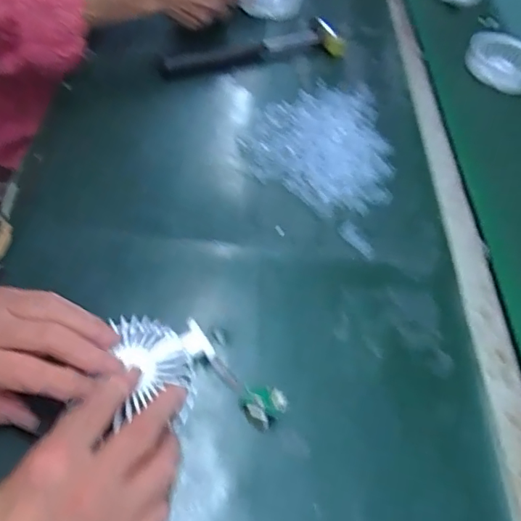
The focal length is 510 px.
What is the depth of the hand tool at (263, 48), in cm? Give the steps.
Edges: (161, 61), (342, 37)
Physical span parallel to the image plane ≈ 23.0 cm
Span in the image = √((342 − 161)² + (61 − 37)²) = 183 px
Depth = focal length × physical span / span in the image = 510 × 23.0 / 183 = 64.1 cm
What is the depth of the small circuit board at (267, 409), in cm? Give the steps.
Edges: (240, 406), (287, 406)
Physical span parallel to the image plane ≈ 3.3 cm
Span in the image = 287 − 240 = 47 px
Depth = focal length × physical span / span in the image = 510 × 3.3 / 47 = 35.8 cm
